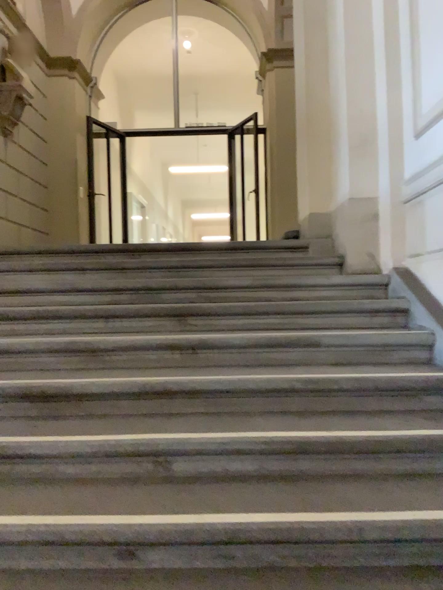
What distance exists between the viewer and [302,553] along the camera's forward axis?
1.38 metres

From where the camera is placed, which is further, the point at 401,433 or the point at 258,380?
the point at 258,380

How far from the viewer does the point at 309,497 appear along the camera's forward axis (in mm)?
1513

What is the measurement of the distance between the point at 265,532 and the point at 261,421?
0.51m

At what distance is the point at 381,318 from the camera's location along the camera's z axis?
100 inches

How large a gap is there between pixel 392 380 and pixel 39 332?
1682 millimetres

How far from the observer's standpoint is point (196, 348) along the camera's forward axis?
236 cm

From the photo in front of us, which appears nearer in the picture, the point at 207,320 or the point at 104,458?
the point at 104,458

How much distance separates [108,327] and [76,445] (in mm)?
896

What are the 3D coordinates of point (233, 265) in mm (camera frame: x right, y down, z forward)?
(70, -186, 3264)

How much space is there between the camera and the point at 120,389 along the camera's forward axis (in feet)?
6.77

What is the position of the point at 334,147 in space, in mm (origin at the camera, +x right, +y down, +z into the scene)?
(751, -977, 3314)

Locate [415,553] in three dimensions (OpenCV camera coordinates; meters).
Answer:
(0.53, 0.72, 1.37)

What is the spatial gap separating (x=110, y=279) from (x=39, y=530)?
185 centimetres

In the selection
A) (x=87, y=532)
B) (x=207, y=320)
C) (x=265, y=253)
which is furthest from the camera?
(x=265, y=253)

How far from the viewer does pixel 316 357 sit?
7.41 ft

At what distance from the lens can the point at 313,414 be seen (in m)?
1.92

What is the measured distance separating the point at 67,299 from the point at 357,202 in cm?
183

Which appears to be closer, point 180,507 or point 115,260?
point 180,507

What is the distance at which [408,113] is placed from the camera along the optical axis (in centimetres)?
274

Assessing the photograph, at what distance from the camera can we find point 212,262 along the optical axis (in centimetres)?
331

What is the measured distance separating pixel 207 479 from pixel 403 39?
2.60 metres

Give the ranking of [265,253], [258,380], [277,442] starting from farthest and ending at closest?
[265,253] → [258,380] → [277,442]
